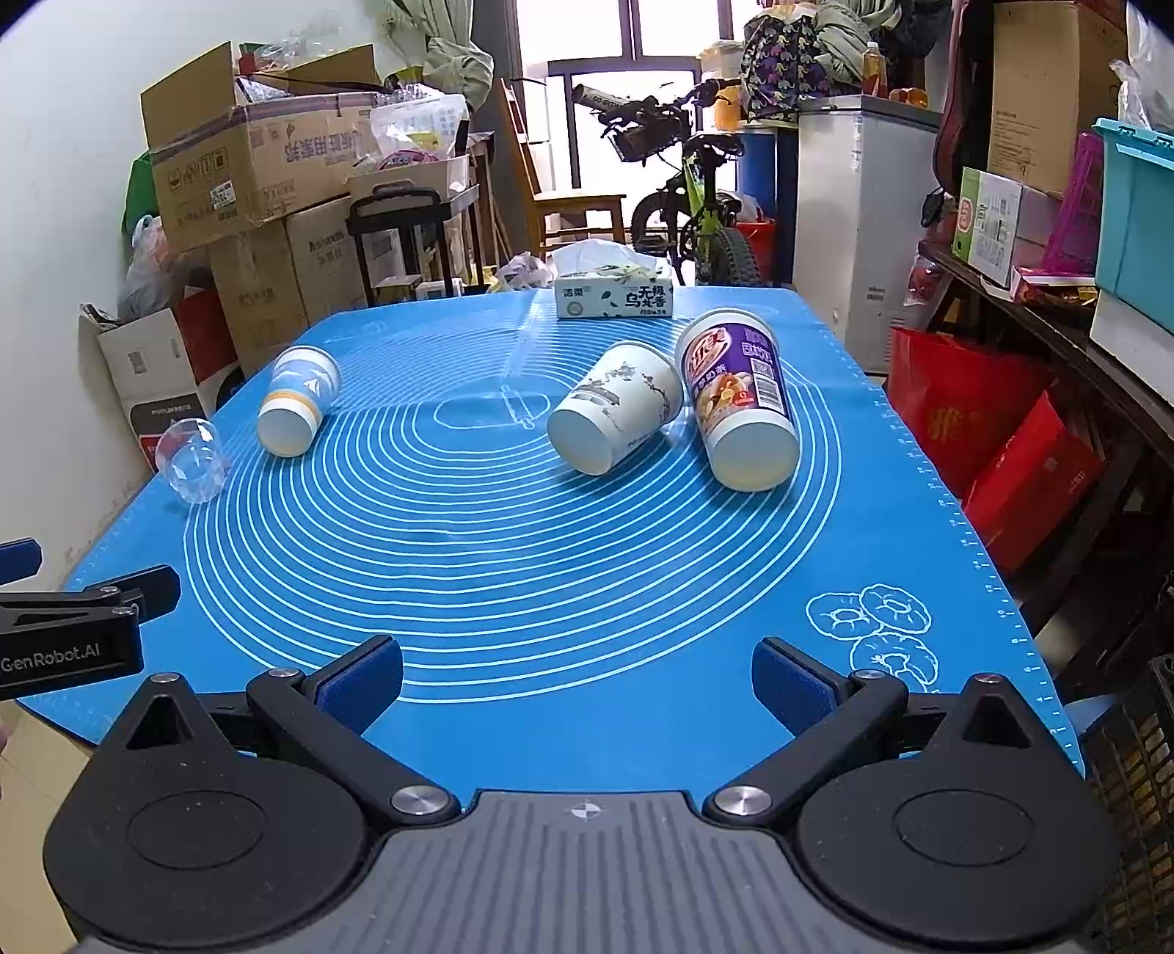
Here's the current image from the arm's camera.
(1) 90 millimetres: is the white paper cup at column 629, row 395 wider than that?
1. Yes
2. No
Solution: 2. No
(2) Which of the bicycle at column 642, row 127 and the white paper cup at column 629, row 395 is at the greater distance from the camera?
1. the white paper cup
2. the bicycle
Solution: 2. the bicycle
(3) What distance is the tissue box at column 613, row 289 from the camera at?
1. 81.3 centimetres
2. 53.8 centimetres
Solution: 2. 53.8 centimetres
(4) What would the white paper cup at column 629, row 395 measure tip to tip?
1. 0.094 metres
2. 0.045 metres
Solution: 1. 0.094 metres
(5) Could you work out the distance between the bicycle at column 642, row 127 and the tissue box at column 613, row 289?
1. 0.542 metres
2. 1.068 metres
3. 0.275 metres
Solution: 2. 1.068 metres
